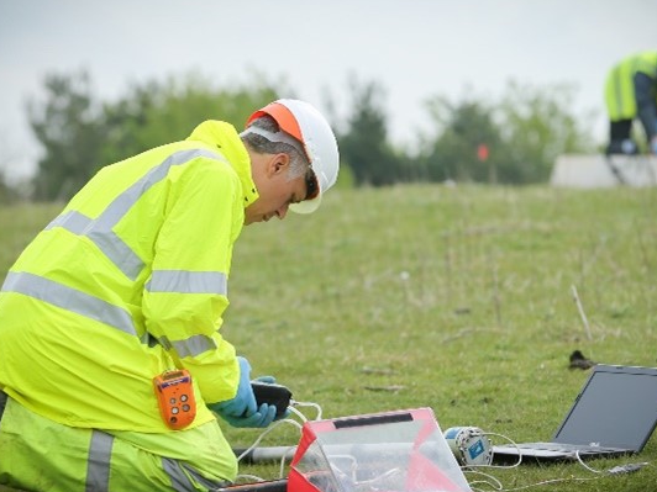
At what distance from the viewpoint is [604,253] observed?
25.7 metres

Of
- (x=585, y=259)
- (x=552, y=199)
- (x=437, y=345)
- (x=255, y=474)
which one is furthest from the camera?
(x=552, y=199)

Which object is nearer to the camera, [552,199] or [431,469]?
[431,469]

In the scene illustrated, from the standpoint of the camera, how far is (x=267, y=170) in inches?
455

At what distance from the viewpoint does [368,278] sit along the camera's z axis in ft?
88.1

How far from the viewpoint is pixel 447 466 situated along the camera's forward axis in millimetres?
10375

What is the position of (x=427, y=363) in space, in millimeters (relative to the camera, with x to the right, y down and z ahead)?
(778, 918, 18834)

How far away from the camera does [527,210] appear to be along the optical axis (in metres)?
31.7

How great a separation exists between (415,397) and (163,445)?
519cm

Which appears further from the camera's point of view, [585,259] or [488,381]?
[585,259]

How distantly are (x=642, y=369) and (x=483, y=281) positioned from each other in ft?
38.2

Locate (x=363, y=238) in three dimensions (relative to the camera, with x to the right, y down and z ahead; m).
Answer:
(0.46, -0.10, 31.48)

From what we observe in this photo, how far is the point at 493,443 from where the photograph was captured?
13.4m

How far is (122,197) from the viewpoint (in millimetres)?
11198

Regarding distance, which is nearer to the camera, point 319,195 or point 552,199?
point 319,195

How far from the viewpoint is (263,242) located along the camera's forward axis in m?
33.3

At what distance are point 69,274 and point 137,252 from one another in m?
0.33

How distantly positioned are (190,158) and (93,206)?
57 cm

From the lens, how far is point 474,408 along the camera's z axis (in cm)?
1533

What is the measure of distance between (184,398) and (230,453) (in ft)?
2.47

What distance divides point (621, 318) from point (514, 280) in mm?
4197

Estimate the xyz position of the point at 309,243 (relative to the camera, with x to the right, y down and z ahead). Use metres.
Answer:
(-0.26, -0.03, 32.10)

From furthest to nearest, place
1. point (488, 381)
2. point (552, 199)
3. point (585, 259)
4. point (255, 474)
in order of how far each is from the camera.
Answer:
point (552, 199), point (585, 259), point (488, 381), point (255, 474)
